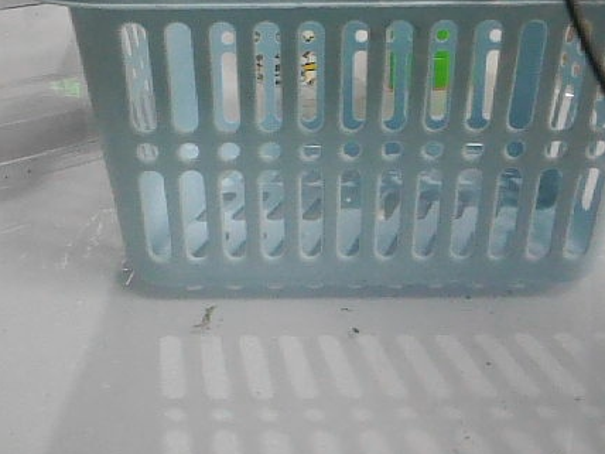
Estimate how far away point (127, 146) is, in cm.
32.5
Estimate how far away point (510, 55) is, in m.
0.301
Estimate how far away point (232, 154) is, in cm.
32.7
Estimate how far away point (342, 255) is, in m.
0.354
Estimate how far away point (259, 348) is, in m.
0.337
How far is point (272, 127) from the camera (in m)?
0.321
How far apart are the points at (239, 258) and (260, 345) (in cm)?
4.4
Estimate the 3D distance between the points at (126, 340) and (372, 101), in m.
0.168
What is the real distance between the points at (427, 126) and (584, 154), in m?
0.078
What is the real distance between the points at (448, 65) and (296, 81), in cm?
6.7
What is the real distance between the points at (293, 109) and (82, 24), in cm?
10.0
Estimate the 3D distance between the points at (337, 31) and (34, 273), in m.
0.226
